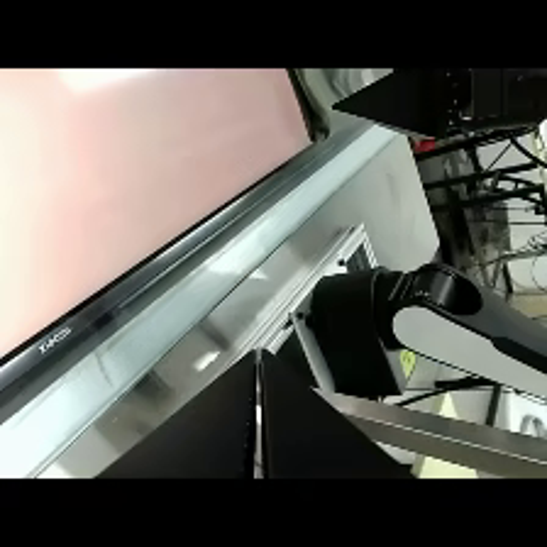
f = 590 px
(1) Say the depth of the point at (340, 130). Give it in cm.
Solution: 76.4 centimetres
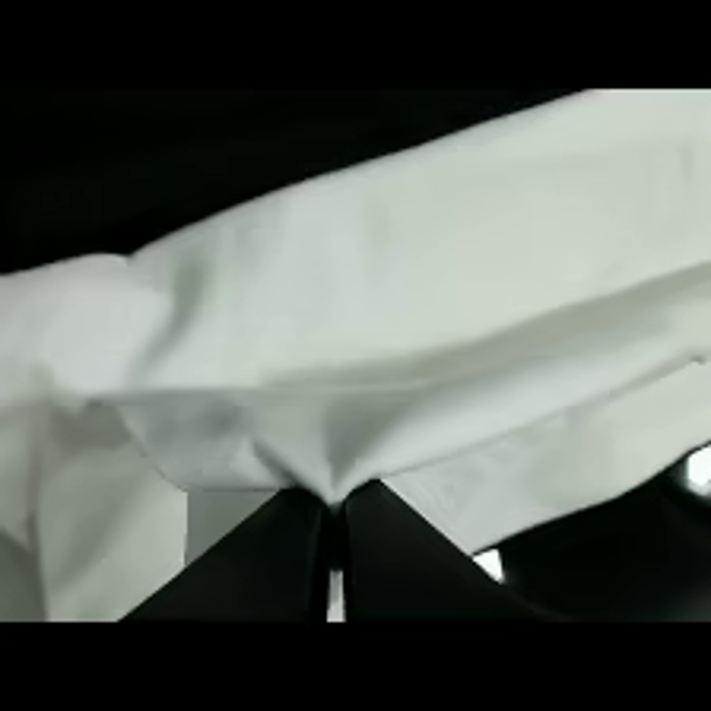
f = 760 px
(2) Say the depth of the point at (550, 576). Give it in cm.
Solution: 34.1 centimetres
